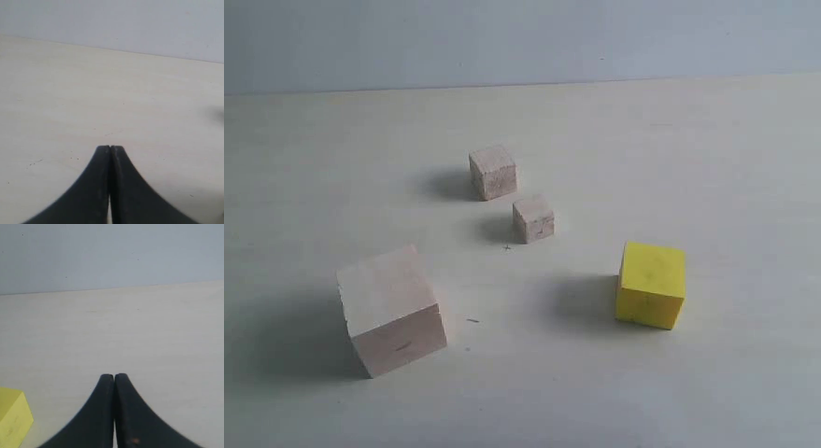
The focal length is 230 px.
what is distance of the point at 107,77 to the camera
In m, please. 0.522
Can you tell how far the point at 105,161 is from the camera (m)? 0.098
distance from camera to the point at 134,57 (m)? 0.622
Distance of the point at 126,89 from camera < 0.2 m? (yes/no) no
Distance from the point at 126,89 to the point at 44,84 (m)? 0.173
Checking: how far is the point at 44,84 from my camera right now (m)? 0.476
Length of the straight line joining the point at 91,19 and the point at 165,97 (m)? 0.295
